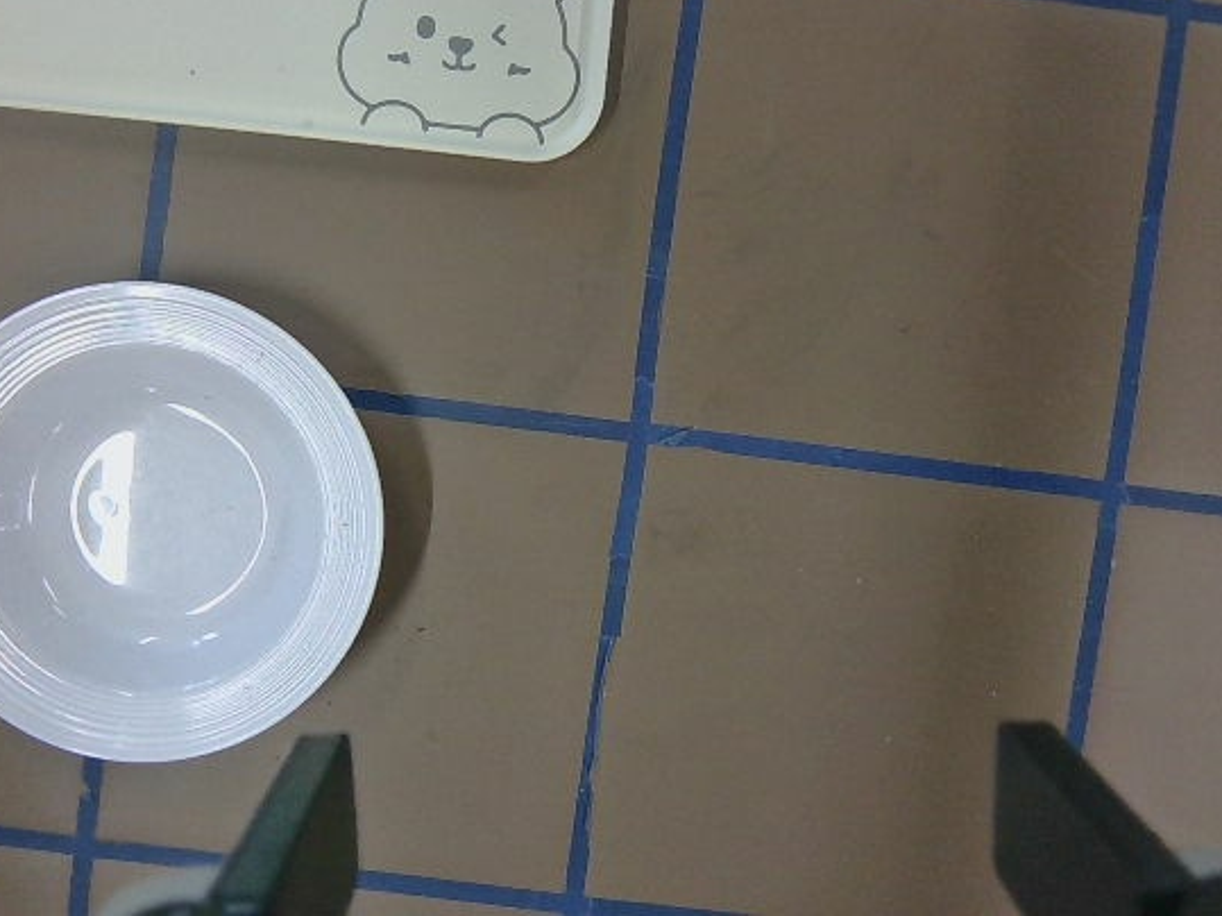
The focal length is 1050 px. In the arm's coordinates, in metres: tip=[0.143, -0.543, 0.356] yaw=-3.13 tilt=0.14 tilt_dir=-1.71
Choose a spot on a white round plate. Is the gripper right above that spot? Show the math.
White round plate: pixel (139, 513)
Where the gripper would land: (603, 507)
Error right in the picture ≈ -0.223 m
Error up in the picture ≈ 0.003 m
Picture right, in the arm's axes = (cos(yaw), sin(yaw)) = (cos(-3.13), sin(-3.13)) = (-1.000, -0.012)
Picture up, in the arm's axes = (-sin(yaw), cos(yaw)) = (0.012, -1.000)
Move = error right · picture right + error up · picture up = -0.223 · (-1.000, -0.012) + 0.003 · (0.012, -1.000) = (0.223, 0.000) m
Goal = tip + move = (0.143, -0.543) + (0.223, 0.000) = (0.366, -0.543) m
Distance to move = √(0.223² + 0.000²) = 0.223 m
Lined up (within 0.02 m)? 0.223 ≥ 0.02, so no
